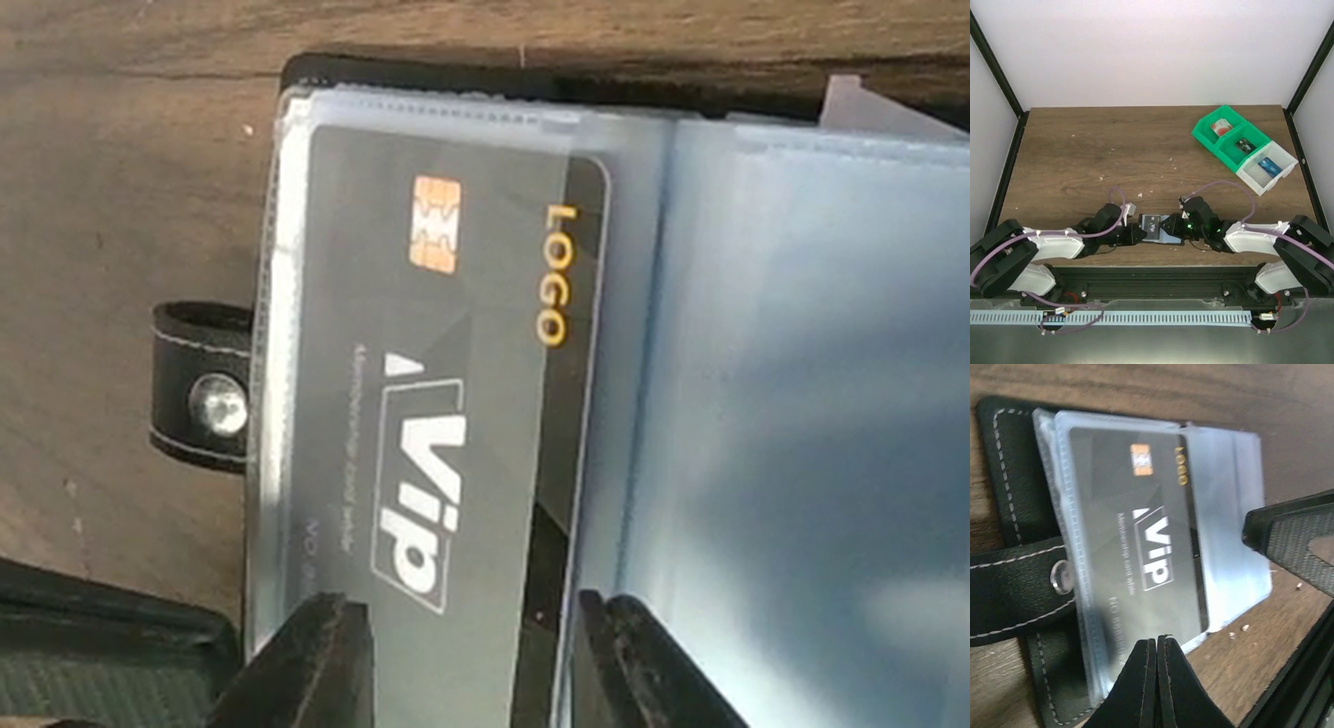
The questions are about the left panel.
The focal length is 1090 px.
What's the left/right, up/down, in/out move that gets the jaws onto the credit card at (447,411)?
0.003 metres left, 0.002 metres up, 0.038 metres forward
